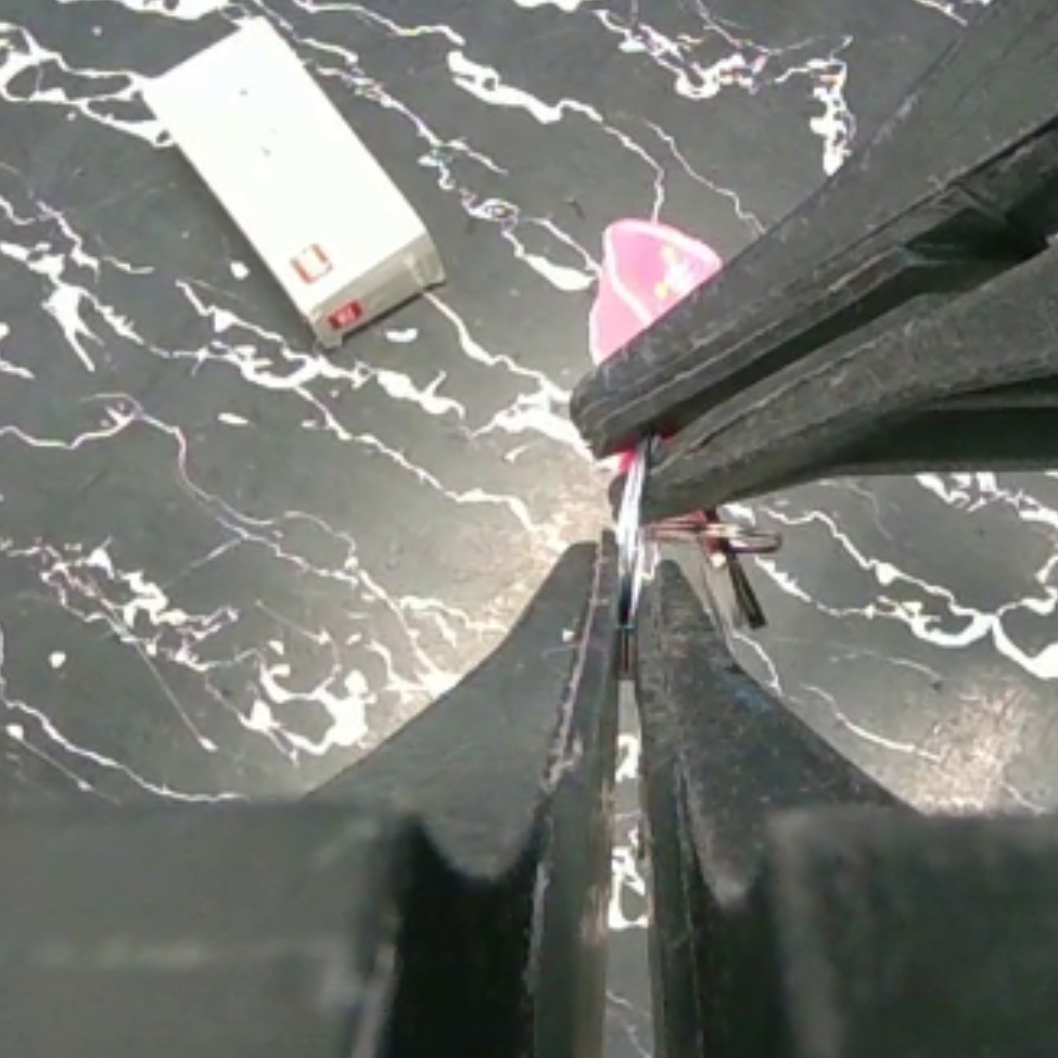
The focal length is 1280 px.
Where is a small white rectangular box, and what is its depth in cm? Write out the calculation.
Location: (333, 229)
Edge pixels: (205, 53), (390, 309)
Span in pixels = √((390 − 205)² + (309 − 53)²) = 316 px
Physical span ≈ 11.7 cm
Depth = focal length × physical span ÷ span in pixels = 1280 × 11.7 ÷ 316 = 47.4 cm
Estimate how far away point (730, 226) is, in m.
0.502
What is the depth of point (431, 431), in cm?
47.1
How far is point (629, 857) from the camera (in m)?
0.129
